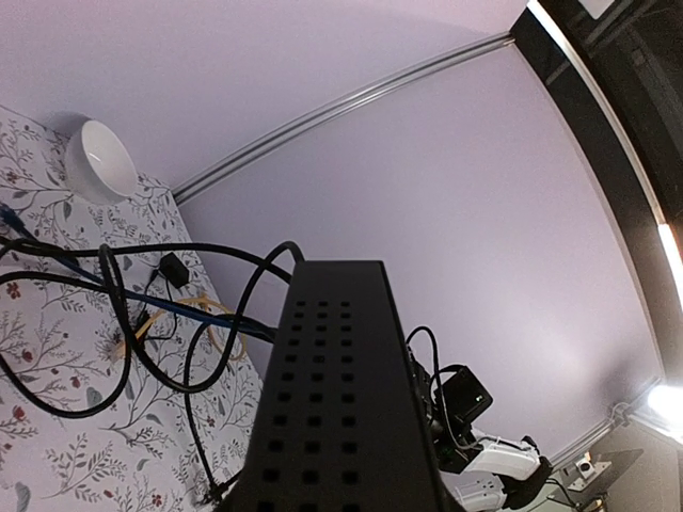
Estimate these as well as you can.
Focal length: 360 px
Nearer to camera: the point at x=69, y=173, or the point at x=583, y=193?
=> the point at x=69, y=173
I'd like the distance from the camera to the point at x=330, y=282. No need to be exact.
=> 10 cm
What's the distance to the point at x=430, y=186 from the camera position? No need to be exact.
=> 80 cm
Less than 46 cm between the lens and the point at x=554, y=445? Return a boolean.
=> false
